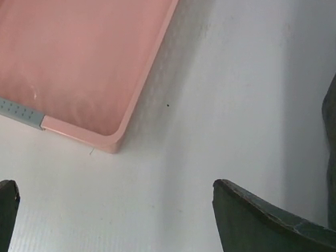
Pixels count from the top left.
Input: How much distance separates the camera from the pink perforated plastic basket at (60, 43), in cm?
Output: Around 37.8 cm.
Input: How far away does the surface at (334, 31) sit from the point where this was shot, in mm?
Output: Around 418 mm.
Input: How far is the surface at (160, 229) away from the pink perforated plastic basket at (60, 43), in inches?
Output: Around 9.0 in.
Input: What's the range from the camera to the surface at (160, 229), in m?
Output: Around 0.329 m.
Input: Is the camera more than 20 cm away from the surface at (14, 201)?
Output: No.
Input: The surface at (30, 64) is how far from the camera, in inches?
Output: Around 14.4 in.
